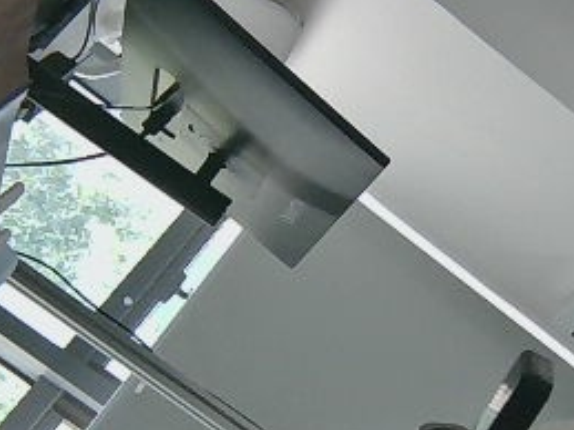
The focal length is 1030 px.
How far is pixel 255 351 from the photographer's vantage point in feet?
9.255

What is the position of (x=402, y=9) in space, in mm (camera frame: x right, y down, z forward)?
(271, -478, 2443)

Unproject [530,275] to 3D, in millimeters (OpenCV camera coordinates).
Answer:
(684, 169, 2844)

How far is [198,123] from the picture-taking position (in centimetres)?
123.5

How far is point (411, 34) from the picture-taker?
2479 millimetres

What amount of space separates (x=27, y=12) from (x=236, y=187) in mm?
403

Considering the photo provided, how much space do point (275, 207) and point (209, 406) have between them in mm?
289

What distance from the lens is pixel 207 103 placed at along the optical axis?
1.170m

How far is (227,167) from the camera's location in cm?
127.9

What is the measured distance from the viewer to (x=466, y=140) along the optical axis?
262.0cm

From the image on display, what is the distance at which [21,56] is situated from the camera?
1.047 m

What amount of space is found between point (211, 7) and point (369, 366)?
1.980 m

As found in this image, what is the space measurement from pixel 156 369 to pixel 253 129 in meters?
0.397

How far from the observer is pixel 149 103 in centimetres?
129.7

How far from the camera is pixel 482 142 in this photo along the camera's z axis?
8.516 feet

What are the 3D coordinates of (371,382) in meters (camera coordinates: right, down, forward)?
(0.235, 0.469, 2.861)
